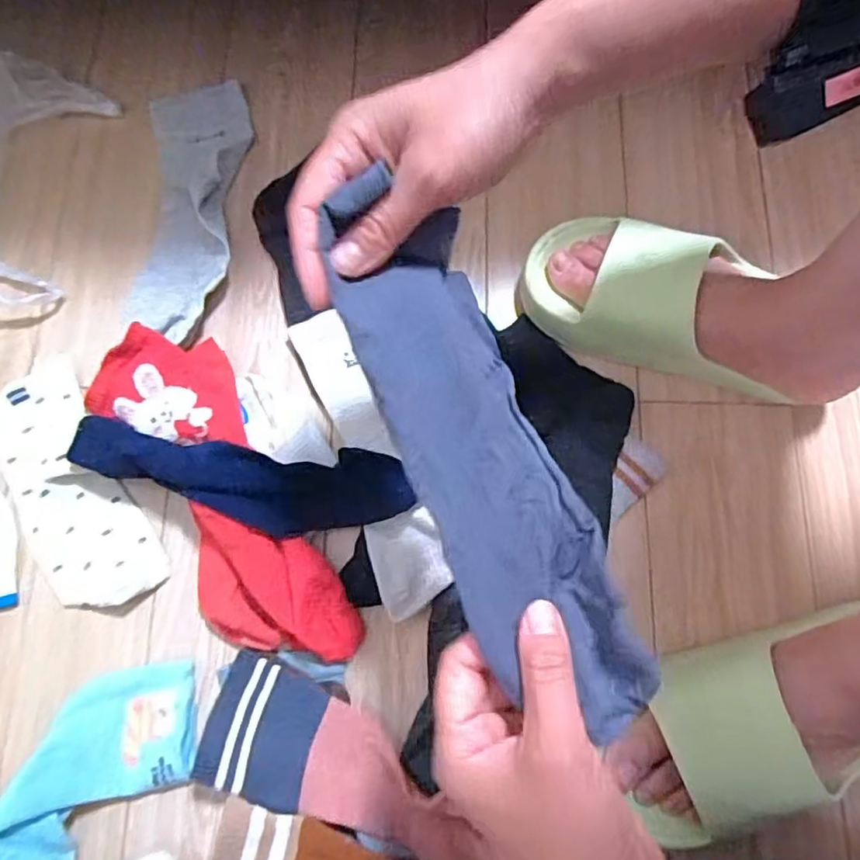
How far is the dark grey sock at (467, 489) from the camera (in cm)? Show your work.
Edges: (356, 177), (610, 743)
Physical span ≈ 29.2 cm
Span in pixels = sqrt((610 - 356)^2 + (743 - 177)^2) = 620 px
Focal length ≈ 620 px
Distance from the camera = focal length * physical span / span in pixels = 620 * 29.2 / 620 = 29.2 cm
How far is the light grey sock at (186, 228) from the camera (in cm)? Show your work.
Edges: (206, 87), (174, 343)
Physical span ≈ 22.0 cm
Span in pixels = sqrt((206 - 174)^2 + (343 - 87)^2) = 258 px
Distance from the camera = focal length * physical span / span in pixels = 620 * 22.0 / 258 = 52.9 cm
